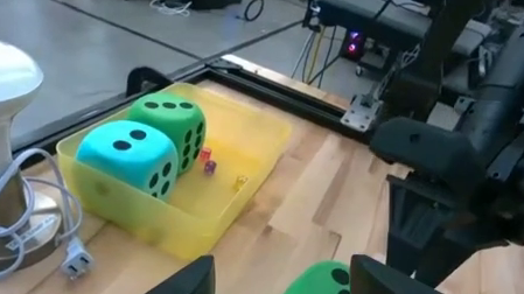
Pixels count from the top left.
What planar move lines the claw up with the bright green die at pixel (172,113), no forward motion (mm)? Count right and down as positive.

(-106, -3)

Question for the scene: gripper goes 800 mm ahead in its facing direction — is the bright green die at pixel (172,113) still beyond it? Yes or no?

no

